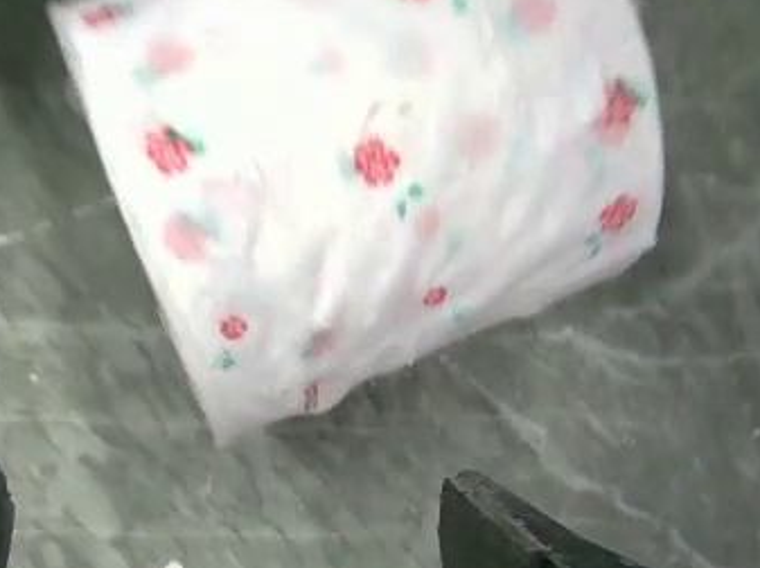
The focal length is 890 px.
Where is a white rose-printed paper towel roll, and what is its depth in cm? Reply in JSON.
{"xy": [380, 127], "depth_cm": 18.0}
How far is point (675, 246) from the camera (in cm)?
29.2
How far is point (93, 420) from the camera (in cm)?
27.9
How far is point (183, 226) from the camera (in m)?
0.177
